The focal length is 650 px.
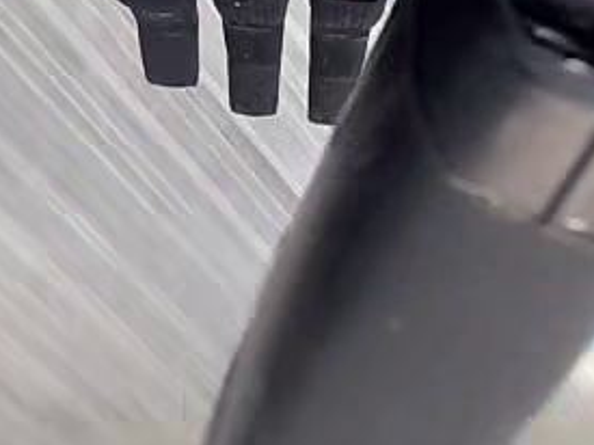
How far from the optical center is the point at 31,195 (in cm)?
66.0

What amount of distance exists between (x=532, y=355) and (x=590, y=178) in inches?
0.86

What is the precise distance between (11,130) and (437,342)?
0.644 m

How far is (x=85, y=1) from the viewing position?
25.02 inches

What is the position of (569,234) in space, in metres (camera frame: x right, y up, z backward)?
(0.026, -0.001, -0.061)

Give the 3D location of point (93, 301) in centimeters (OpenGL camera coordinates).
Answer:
(-20.6, -7.7, -70.7)

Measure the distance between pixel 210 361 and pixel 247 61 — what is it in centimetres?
66.2

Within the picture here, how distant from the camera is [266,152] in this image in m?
0.745

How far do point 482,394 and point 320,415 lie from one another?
1.9 cm

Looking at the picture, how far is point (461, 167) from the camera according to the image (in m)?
0.060

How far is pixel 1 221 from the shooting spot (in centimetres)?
65.4

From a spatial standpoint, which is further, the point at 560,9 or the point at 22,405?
the point at 22,405

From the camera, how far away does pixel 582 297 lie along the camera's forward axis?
66 mm

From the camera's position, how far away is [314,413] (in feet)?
0.261

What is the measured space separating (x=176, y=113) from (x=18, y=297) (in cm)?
23.3

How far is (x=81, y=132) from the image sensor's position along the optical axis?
66.4 cm

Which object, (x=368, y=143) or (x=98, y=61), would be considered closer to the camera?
(x=368, y=143)

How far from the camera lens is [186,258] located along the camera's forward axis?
28.95 inches

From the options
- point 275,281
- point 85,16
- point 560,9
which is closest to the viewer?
point 560,9

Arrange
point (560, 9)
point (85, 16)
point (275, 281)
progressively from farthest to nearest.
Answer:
point (85, 16), point (275, 281), point (560, 9)

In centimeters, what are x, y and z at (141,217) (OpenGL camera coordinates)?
(-16.2, 0.8, -70.6)

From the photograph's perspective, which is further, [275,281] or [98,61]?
[98,61]
